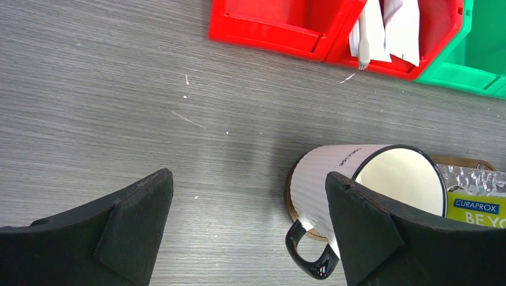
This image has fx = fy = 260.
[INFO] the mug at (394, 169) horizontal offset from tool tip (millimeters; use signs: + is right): 119
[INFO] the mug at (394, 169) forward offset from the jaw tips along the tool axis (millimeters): 37
